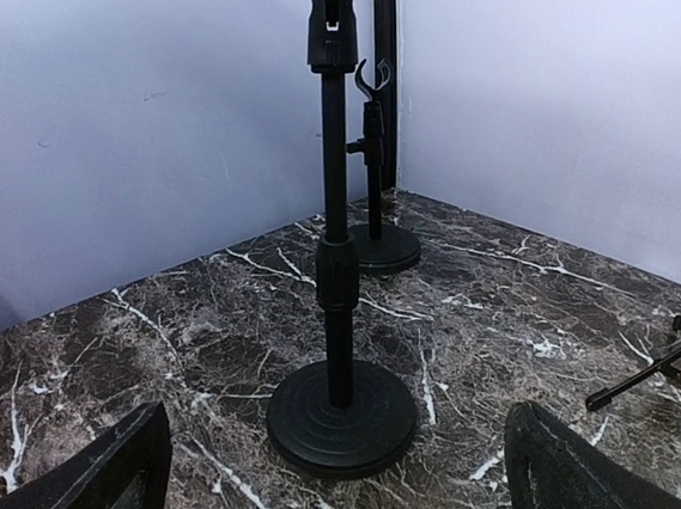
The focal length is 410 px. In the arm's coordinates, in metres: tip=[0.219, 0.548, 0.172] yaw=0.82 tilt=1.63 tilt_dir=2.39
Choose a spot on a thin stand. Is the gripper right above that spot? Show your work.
Thin stand: at (388, 246)
Spot straight below the gripper: below the image
Error right in the image ≈ 0.059 m
Error up in the image ≈ 0.383 m
Image right, in the arm's axes = (cos(yaw), sin(yaw)) = (cos(0.82), sin(0.82)) = (0.682, 0.731)
Image up, in the arm's axes = (-sin(yaw), cos(yaw)) = (-0.731, 0.682)
Move = error right × image right + error up × image up = 0.059 × (0.682, 0.731) + 0.383 × (-0.731, 0.682) = (-0.240, 0.304) m
Target = tip + move = (0.219, 0.548) + (-0.240, 0.304) = (-0.021, 0.852) m
Distance to move = √((-0.240)² + 0.304²) = 0.387 m
Lined up (within 0.02 m)? 0.387 ≥ 0.02, so no
